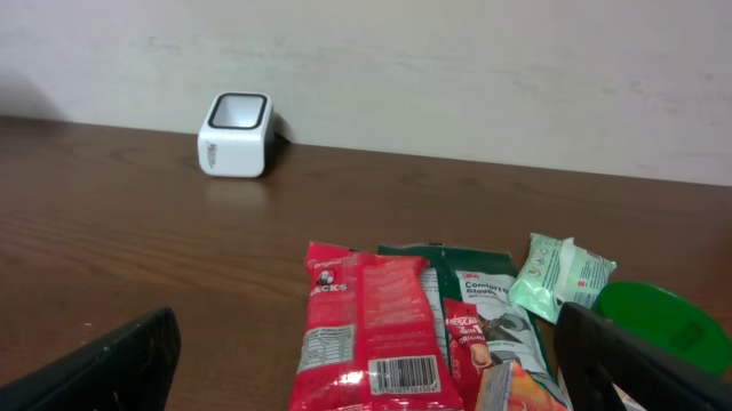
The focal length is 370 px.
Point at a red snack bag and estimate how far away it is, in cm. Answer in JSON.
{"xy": [471, 361], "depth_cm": 25.8}
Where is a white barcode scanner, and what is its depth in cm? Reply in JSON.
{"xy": [237, 133], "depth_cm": 48.9}
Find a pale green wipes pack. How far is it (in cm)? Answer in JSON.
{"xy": [565, 273], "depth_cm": 33.7}
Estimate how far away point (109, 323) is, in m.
0.30
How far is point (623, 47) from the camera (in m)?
0.50
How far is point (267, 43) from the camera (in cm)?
55.3
